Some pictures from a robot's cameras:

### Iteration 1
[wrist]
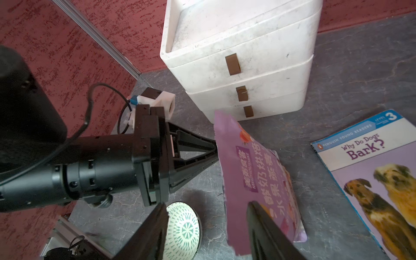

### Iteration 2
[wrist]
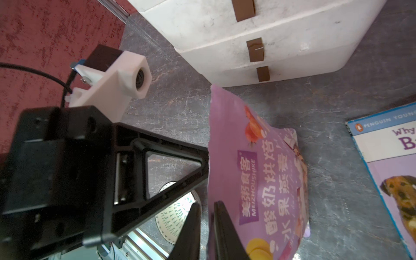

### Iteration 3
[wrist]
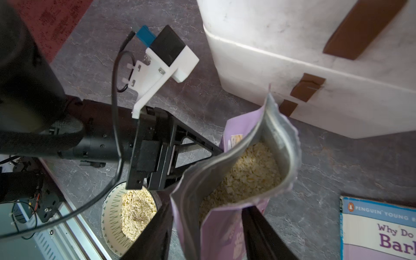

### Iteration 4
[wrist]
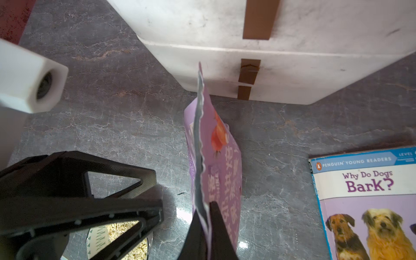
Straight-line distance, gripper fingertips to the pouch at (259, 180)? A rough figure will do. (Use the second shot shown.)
That's about 54mm.
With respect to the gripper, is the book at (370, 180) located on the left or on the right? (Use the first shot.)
Right.
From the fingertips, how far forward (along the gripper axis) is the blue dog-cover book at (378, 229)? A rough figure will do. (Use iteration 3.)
The blue dog-cover book at (378, 229) is 68mm ahead.
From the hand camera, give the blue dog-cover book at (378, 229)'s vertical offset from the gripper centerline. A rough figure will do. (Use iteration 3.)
Jog 133mm down.
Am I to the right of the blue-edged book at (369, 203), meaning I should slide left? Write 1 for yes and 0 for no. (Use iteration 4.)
0
